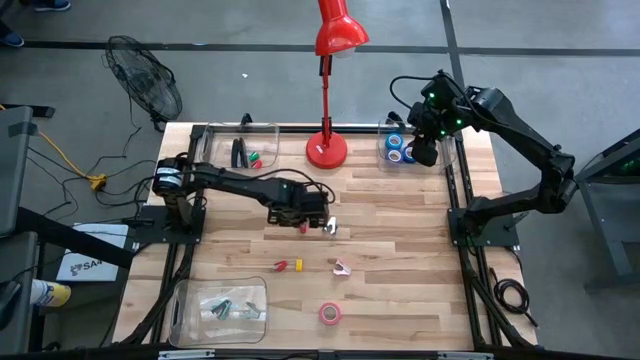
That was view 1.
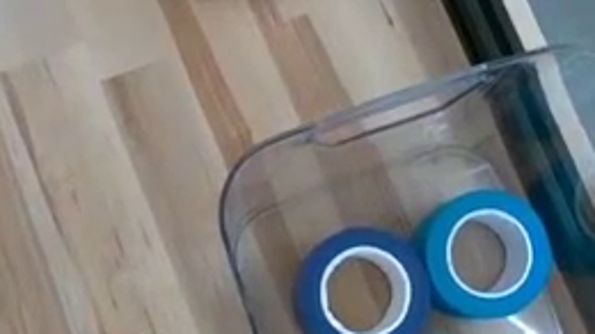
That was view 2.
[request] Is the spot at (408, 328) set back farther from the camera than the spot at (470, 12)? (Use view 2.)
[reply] nope
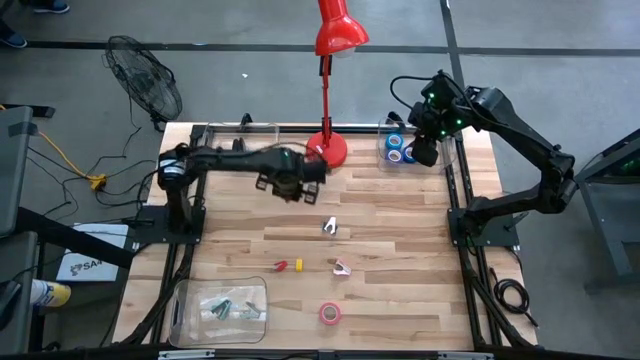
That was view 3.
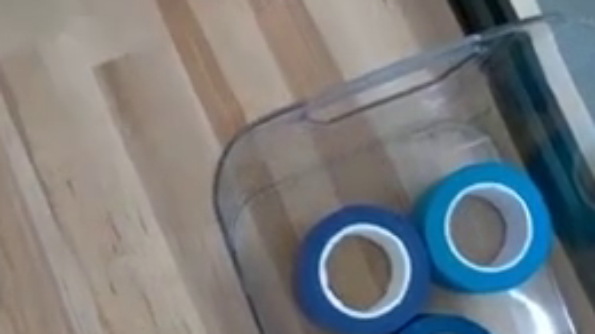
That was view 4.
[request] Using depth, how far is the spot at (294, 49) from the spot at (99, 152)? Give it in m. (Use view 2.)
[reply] approx. 0.114 m
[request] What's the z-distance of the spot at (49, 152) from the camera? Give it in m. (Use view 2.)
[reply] approx. 0.364 m
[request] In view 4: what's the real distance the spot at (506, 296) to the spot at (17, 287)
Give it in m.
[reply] approx. 0.245 m
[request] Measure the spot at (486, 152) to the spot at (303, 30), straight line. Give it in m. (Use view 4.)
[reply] approx. 0.113 m
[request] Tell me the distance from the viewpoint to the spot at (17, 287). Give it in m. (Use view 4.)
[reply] approx. 0.346 m
